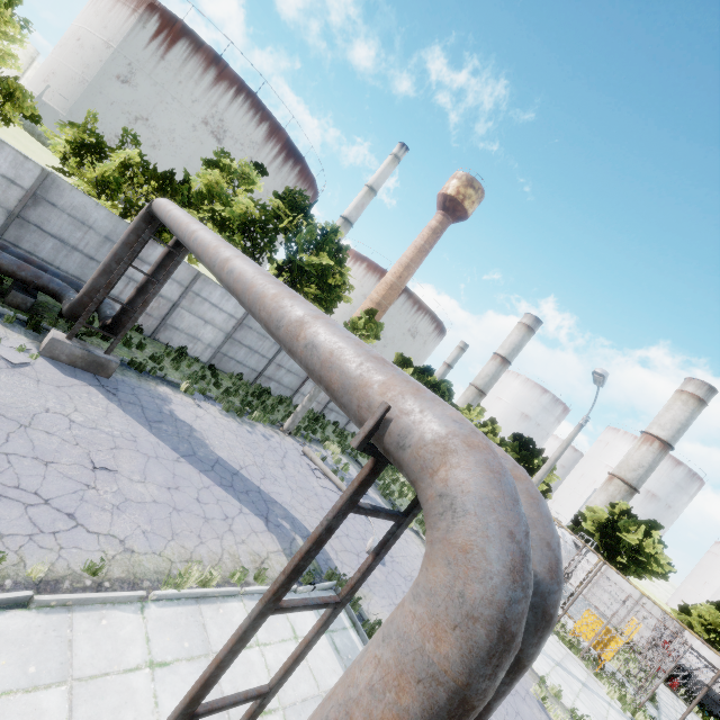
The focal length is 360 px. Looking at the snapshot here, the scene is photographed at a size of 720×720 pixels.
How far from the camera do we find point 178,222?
7.44 metres

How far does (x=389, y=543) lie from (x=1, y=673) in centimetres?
468

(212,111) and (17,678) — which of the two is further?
(212,111)

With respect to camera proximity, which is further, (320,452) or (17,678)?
(320,452)

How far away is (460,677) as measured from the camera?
5.54 feet

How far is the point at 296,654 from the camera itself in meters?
3.45

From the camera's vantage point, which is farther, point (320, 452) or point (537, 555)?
point (320, 452)

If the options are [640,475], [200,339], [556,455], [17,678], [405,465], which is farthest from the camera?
[640,475]

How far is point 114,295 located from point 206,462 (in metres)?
8.93

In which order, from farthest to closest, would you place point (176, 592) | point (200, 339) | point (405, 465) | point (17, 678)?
point (200, 339) → point (176, 592) → point (17, 678) → point (405, 465)

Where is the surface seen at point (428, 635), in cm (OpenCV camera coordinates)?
(34, 136, 178)

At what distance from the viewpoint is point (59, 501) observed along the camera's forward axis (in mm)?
6316

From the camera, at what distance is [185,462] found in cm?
979

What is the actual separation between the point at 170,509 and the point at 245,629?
20.7 ft

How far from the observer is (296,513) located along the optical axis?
11445mm

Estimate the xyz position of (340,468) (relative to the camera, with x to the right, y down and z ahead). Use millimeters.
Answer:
(-981, 5409, 17938)

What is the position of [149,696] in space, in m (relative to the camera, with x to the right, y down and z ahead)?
(-2.79, 4.45, 4.75)

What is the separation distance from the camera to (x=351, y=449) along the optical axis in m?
22.7

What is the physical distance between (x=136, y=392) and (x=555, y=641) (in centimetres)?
2159

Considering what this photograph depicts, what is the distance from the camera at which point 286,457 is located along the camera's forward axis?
14.8m

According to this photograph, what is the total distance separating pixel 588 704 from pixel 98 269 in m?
22.8

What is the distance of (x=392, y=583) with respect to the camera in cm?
1169

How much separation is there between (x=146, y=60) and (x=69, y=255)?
70.5 metres
